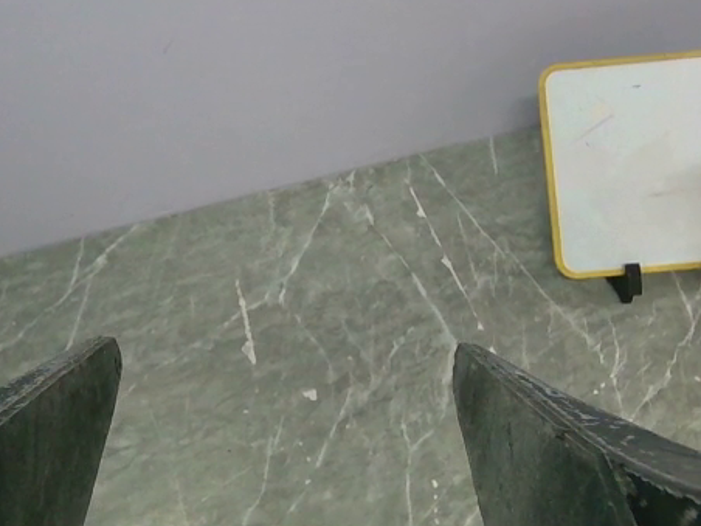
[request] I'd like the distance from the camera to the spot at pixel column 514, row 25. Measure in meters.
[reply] Roughly 0.656 m from the viewpoint.
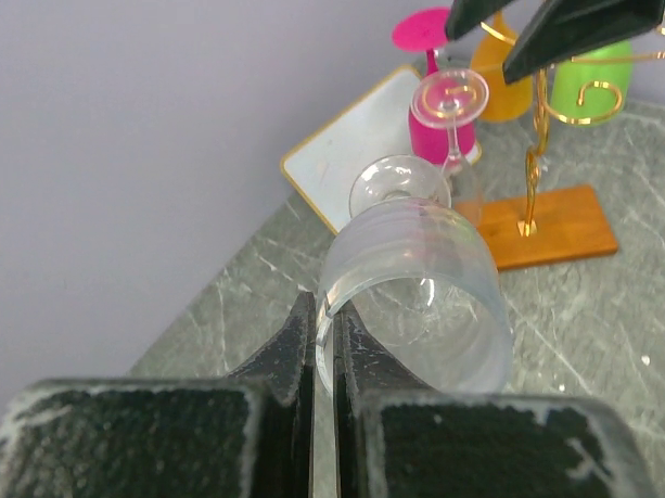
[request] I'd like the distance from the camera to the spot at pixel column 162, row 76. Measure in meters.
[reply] Roughly 0.565 m from the viewpoint.
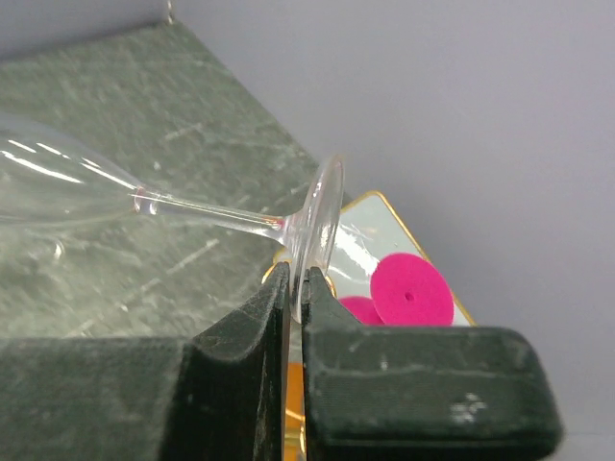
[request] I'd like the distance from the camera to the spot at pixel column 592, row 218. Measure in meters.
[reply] Roughly 0.461 m from the viewpoint.
